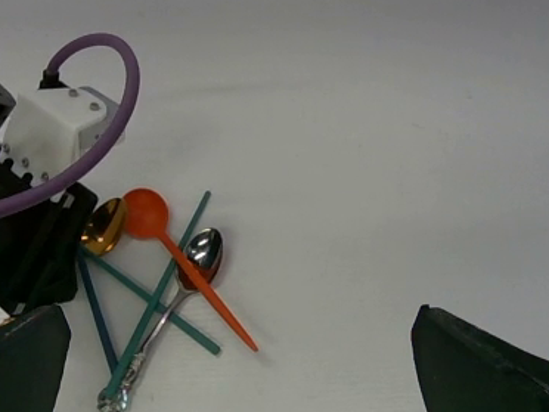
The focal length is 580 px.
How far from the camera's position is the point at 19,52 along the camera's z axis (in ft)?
1.90

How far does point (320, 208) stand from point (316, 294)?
0.247ft

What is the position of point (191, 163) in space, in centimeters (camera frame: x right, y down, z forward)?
(-7.4, -3.7, 51.3)

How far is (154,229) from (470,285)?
0.836 ft

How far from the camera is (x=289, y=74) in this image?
556 millimetres

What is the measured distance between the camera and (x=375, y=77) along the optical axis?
0.55 m

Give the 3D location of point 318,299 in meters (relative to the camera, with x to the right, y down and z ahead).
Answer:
(0.034, 0.073, 0.456)

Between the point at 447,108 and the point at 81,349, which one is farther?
the point at 447,108

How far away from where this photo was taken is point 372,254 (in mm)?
471

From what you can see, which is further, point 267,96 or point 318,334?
point 267,96

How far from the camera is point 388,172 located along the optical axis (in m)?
0.51

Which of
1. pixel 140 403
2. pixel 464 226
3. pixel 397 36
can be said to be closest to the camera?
pixel 140 403

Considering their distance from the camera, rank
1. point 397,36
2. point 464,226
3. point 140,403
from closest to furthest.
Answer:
point 140,403 → point 464,226 → point 397,36

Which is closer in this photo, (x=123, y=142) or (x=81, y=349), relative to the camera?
(x=81, y=349)

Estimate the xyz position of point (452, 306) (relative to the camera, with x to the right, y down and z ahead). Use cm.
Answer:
(13.6, 7.7, 45.1)

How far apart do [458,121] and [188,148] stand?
0.786 feet

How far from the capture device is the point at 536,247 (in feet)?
1.55

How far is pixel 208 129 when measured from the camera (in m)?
0.53

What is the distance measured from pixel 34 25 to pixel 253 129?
10.43 inches

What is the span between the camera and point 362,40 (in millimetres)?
572

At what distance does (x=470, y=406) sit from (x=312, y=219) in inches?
14.87

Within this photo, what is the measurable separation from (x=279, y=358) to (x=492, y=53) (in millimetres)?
347

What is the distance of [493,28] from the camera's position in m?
0.57
